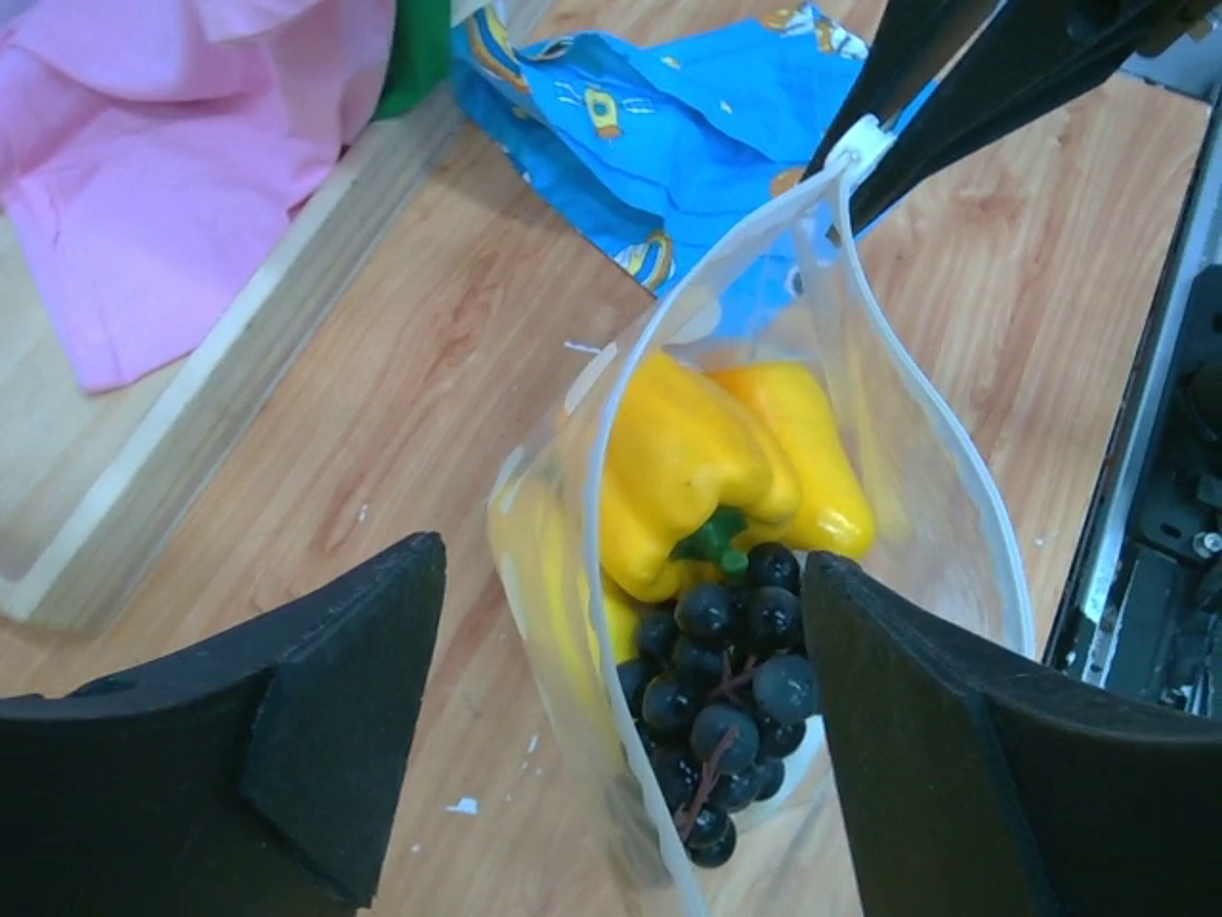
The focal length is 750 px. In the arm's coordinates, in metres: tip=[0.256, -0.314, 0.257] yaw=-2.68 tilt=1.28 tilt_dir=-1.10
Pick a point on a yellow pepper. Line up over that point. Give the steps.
Yellow pepper: pixel (688, 459)
Where the gripper would land: (625, 644)
Error right in the picture ~ 0.018 m
Error up in the picture ~ 0.047 m
Picture right, in the arm's axes = (cos(yaw), sin(yaw)) = (cos(-2.68), sin(-2.68)) = (-0.895, -0.445)
Picture up, in the arm's axes = (-sin(yaw), cos(yaw)) = (0.445, -0.895)
Move = error right * picture right + error up * picture up = 0.018 * (-0.895, -0.445) + 0.047 * (0.445, -0.895) = (0.005, -0.050) m
Target = tip + move = (0.256, -0.314) + (0.005, -0.050) = (0.261, -0.364) m
Distance to move = sqrt(0.005**2 + (-0.050)**2) = 0.050 m
Lined up to begin with (within 0.02 m)? 0.050 >= 0.02, so no
